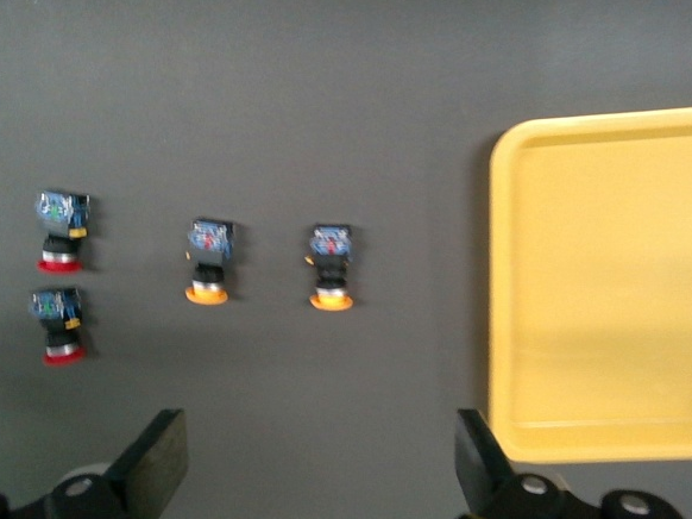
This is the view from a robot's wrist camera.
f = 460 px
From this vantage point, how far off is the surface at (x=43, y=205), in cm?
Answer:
Roughly 43.3 centimetres from the viewpoint.
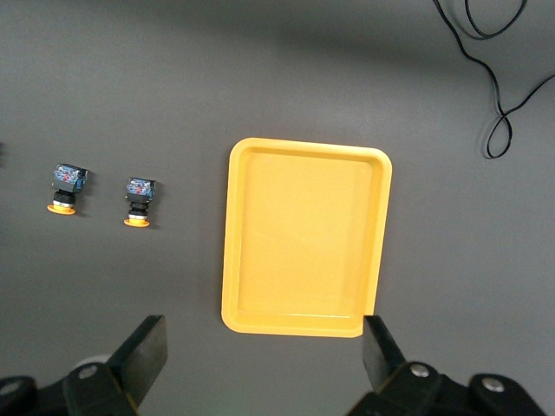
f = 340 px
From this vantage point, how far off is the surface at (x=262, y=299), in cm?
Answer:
Roughly 60.4 centimetres from the viewpoint.
